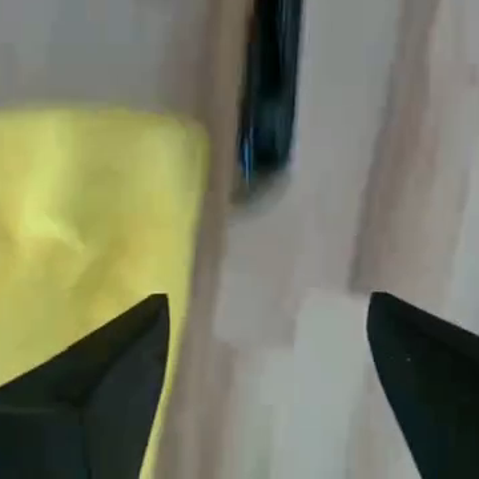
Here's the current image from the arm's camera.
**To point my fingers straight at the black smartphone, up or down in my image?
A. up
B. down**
A. up

